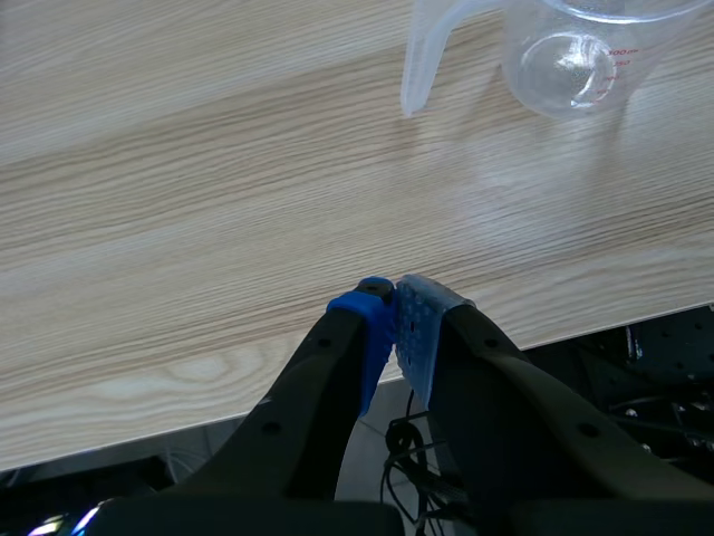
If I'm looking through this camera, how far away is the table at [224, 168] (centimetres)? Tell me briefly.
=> Estimated at 27.5 cm.
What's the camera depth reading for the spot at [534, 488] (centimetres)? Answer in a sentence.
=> I'd estimate 6.6 cm.
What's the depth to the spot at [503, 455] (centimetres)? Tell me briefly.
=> 7.5 cm.
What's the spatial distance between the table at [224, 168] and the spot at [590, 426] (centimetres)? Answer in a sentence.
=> They're about 25.9 cm apart.
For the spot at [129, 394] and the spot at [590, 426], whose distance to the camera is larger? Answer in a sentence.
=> I'd go with the spot at [129, 394].
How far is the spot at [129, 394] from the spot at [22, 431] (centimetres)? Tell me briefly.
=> Around 6.9 cm, point to point.
